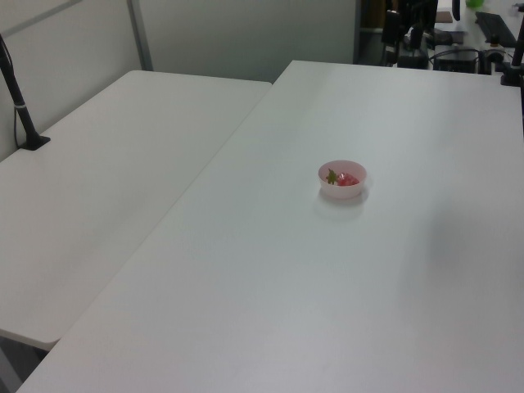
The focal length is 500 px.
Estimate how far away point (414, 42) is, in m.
1.02
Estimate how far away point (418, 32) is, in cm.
100.8
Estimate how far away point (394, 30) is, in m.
0.92
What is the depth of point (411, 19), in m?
0.93
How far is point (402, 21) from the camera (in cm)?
93.7
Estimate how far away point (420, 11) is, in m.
0.95
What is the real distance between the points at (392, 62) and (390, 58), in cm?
1.2
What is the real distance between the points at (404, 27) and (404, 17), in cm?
1.8
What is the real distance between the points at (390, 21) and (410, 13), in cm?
5.2
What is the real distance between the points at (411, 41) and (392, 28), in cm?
13.1
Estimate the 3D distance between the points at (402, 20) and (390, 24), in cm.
2.9
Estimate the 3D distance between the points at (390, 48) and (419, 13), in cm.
8.5
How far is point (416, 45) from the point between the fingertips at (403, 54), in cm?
4.3
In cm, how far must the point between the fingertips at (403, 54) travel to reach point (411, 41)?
4.5
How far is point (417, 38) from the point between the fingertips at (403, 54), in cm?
4.7
